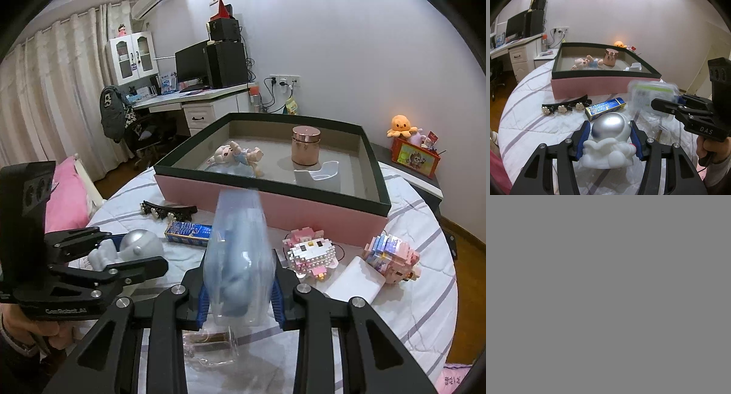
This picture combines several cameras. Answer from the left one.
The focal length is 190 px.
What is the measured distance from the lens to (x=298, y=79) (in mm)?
1081

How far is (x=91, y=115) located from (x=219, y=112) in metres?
1.84

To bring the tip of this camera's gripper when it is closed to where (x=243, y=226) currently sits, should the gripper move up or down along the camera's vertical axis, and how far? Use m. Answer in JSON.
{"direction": "up", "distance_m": 0.027}

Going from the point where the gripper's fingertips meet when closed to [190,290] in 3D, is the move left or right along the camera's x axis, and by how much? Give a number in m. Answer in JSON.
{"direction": "left", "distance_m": 0.023}

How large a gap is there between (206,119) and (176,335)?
1.29 meters

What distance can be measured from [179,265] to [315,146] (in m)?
0.25

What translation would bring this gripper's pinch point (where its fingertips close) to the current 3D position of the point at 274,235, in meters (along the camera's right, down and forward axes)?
(0.036, -0.007, 0.067)

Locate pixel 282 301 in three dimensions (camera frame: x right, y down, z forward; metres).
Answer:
(0.019, 0.041, 0.074)

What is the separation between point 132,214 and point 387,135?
4.192 feet

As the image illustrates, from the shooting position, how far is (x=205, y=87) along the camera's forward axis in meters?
1.32

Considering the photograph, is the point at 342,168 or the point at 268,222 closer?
the point at 268,222

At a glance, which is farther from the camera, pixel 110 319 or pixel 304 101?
pixel 304 101

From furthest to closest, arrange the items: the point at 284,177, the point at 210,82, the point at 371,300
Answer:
1. the point at 210,82
2. the point at 284,177
3. the point at 371,300

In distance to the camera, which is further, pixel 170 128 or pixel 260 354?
pixel 170 128

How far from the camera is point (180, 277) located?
6.65 inches

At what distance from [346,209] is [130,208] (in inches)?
11.33

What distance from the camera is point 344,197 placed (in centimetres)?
14.5

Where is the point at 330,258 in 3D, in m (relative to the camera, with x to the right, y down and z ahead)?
(0.079, 0.044, 0.145)

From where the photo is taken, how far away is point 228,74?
110.3 cm

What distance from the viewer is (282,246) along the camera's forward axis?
0.608 ft

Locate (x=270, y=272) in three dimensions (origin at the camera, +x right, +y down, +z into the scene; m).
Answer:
(0.014, 0.030, 0.081)

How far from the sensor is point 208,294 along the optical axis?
8.2 centimetres

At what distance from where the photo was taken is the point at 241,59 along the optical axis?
1094 millimetres

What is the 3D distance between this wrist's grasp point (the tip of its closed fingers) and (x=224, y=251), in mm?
46

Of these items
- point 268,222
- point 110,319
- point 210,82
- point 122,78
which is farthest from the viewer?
point 122,78

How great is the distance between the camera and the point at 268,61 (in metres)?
1.10

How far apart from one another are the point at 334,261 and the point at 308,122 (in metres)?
0.28
